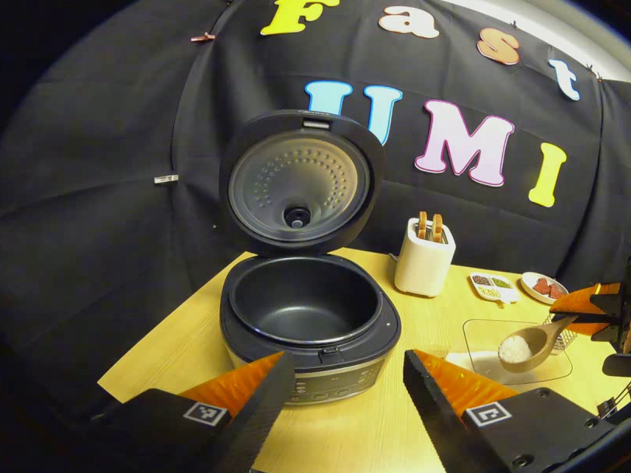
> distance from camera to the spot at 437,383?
3.5 inches.
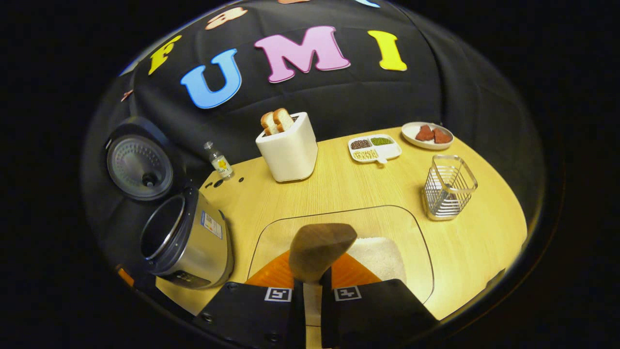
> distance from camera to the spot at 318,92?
21.9 inches.
